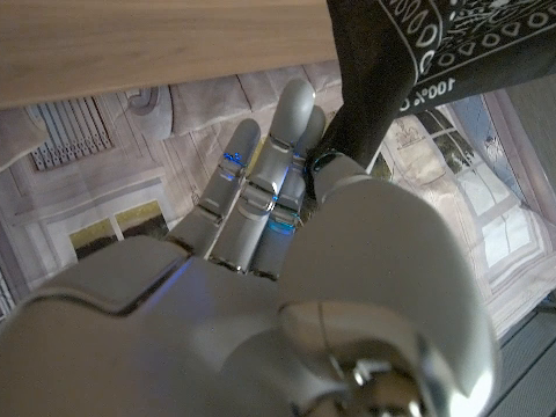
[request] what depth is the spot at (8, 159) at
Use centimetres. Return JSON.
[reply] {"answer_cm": 45.6}
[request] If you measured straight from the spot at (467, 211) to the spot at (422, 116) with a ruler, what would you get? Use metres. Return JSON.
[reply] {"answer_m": 0.279}
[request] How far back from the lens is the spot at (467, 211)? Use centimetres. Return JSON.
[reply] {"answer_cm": 68.9}
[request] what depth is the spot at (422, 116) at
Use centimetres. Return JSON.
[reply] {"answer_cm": 76.8}
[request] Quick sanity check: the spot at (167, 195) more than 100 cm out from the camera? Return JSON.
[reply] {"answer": false}
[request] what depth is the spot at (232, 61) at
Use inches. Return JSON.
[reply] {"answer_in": 23.0}
